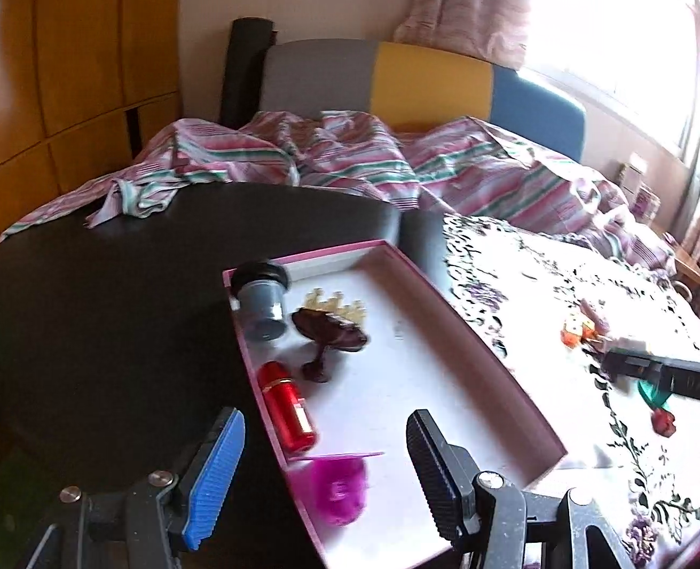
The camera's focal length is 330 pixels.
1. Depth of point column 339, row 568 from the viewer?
14.0 centimeters
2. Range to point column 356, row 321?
25.7 centimeters
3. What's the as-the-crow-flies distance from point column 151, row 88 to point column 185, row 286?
119.2 centimeters
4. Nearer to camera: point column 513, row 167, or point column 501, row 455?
Point column 501, row 455
